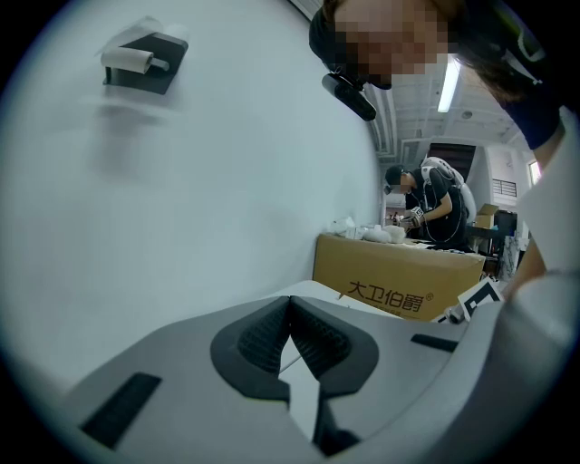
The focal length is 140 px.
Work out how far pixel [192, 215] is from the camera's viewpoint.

304 millimeters

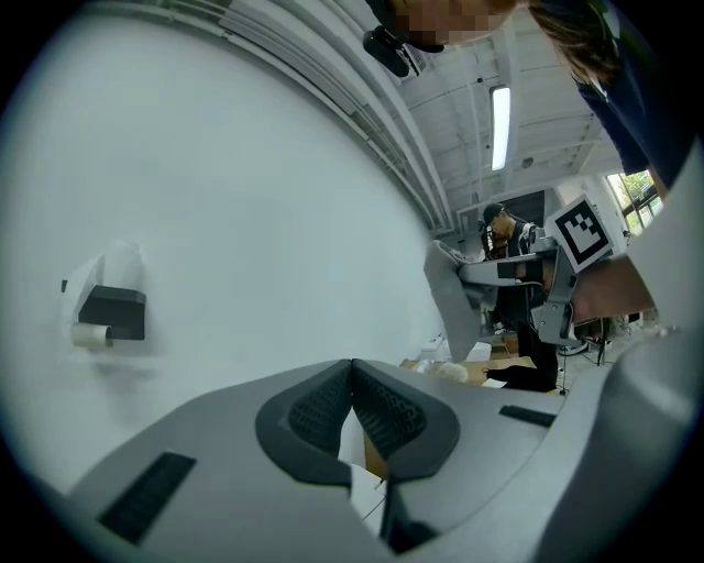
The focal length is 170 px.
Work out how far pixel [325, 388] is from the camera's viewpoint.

77 millimeters

